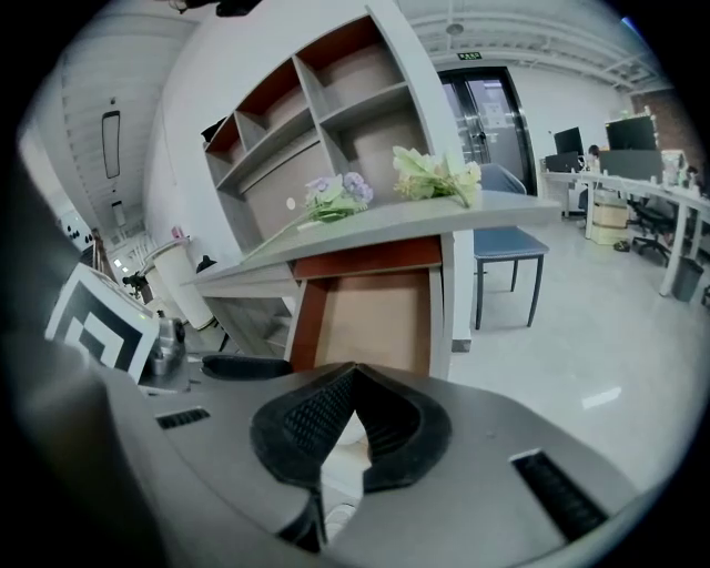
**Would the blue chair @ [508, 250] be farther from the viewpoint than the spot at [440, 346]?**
Yes.

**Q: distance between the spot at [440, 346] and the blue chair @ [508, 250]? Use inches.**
31.0 inches.

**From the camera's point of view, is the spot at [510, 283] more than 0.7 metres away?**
Yes.

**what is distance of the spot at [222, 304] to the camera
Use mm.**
696 millimetres.

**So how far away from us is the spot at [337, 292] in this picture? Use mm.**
284 millimetres.

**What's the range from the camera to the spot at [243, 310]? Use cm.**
77.2 centimetres.

